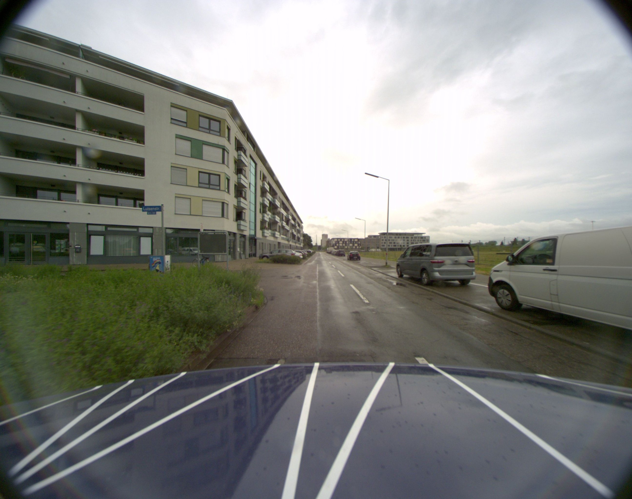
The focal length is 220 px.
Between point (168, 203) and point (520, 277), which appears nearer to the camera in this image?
point (520, 277)

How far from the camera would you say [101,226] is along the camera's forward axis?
1812 cm

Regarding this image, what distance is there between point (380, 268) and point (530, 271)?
584 inches

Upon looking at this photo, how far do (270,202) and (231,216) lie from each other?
22312 millimetres

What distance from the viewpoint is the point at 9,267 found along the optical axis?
8625mm

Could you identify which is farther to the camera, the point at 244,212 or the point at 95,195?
the point at 244,212

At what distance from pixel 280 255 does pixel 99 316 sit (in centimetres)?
2330

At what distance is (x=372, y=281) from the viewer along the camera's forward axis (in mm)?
11547

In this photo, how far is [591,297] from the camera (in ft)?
12.6

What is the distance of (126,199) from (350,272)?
22.2m

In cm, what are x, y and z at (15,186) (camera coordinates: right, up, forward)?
(-2352, 508, 1733)

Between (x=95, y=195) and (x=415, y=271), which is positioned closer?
(x=415, y=271)

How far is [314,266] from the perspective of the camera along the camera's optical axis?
20702mm

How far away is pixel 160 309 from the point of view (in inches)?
136

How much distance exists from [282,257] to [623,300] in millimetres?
21672

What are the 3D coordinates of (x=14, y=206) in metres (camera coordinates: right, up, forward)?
(-21.17, 3.22, 15.53)

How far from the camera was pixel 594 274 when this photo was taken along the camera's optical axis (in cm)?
388

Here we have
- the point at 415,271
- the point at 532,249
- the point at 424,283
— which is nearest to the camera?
the point at 532,249

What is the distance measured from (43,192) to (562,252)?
34004mm

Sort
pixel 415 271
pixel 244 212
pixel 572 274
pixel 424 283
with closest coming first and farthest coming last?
pixel 572 274 < pixel 424 283 < pixel 415 271 < pixel 244 212

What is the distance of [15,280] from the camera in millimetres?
8175

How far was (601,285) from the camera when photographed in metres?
3.73

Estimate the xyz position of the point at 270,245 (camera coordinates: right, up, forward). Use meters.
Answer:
(-9.48, 1.39, 45.24)
